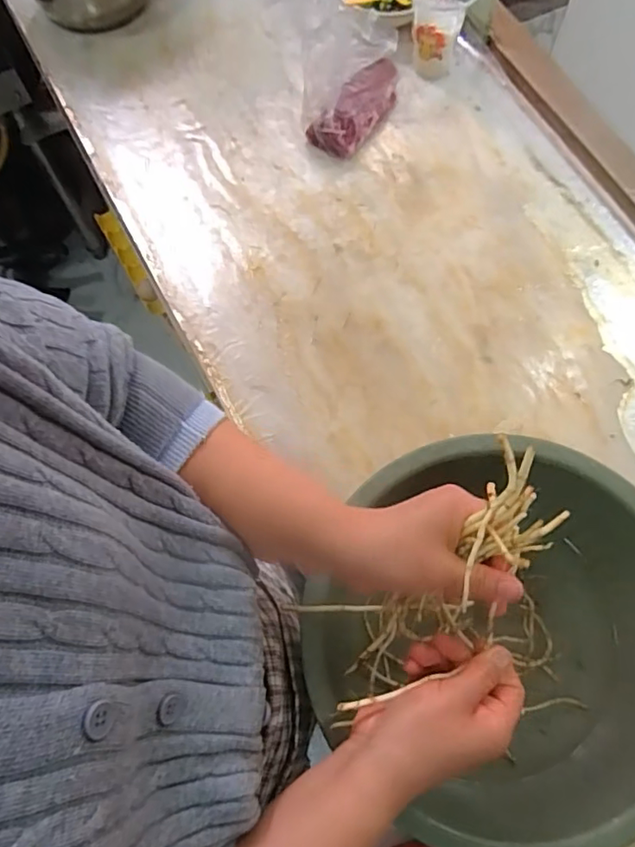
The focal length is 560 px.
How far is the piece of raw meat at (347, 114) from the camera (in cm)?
68.7
